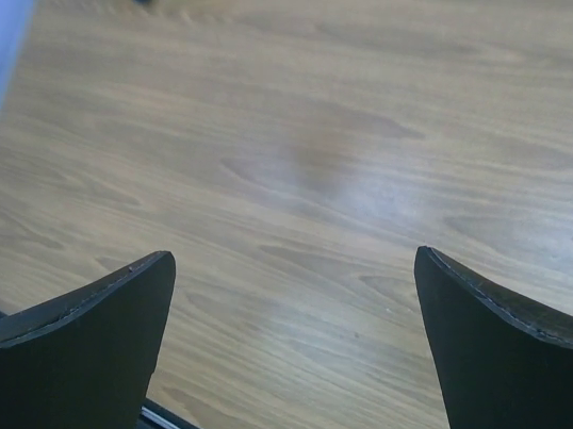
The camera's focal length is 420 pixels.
Checking: how far is the spot at pixel x=287, y=253 from my camera right now? Tell me briefly. -> In camera coordinates, the spot at pixel x=287, y=253 has a depth of 15.0 in.
Checking: how far is the spot at pixel x=92, y=306 from my camera right now? Tell me briefly. -> In camera coordinates, the spot at pixel x=92, y=306 has a depth of 3.8 in.
Checking: how far is the spot at pixel x=540, y=2 from my camera right now? Tell me briefly. -> In camera coordinates, the spot at pixel x=540, y=2 has a depth of 12.6 in.
